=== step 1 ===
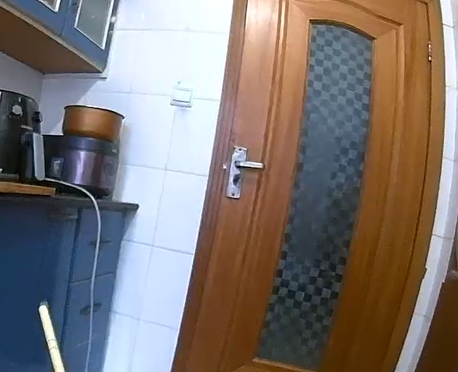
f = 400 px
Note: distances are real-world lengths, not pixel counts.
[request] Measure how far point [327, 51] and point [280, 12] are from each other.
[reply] approximately 22 cm
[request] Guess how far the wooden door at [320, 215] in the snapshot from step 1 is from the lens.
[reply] approximately 139 cm
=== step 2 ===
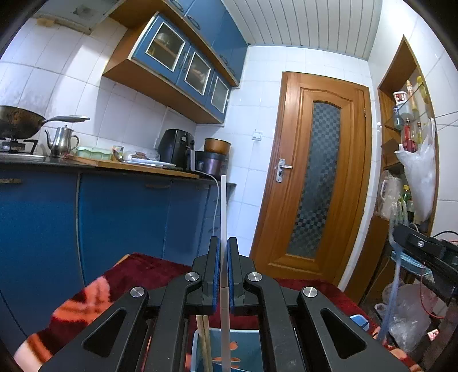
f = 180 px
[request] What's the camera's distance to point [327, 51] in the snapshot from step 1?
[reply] approximately 144 cm
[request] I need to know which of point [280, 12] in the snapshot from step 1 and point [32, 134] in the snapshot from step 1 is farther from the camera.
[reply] point [280, 12] in the snapshot from step 1
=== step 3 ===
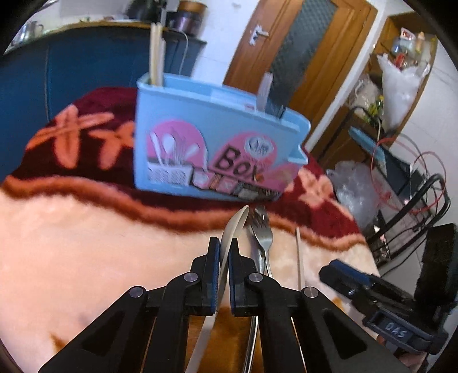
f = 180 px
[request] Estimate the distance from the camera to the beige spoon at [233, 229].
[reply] approximately 12 cm
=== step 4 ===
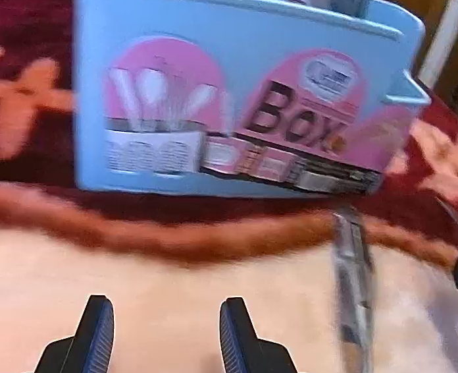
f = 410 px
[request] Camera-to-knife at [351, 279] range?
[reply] approximately 18 cm
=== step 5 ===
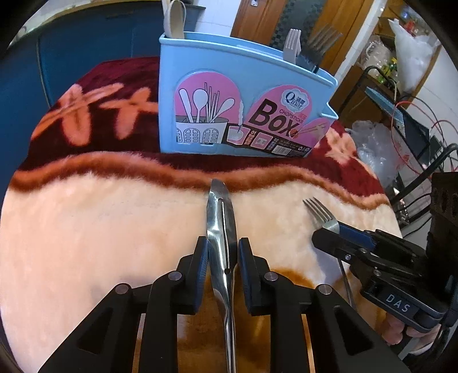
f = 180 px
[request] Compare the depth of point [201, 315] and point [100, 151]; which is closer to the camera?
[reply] point [201, 315]
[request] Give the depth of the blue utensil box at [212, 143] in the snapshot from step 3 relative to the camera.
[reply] approximately 14 cm
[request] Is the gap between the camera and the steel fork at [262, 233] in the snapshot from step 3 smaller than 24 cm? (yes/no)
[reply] yes
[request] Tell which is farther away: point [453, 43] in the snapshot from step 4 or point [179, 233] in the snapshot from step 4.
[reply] point [453, 43] in the snapshot from step 4
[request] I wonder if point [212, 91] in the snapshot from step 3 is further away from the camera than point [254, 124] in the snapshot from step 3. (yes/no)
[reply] yes
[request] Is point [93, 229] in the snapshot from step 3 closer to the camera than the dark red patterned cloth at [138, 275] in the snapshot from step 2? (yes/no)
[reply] yes
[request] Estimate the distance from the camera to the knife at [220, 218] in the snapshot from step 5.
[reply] approximately 13 cm
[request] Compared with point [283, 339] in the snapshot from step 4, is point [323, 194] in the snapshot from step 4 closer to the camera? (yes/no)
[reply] no
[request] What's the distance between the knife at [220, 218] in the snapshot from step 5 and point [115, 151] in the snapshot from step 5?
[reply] approximately 12 cm
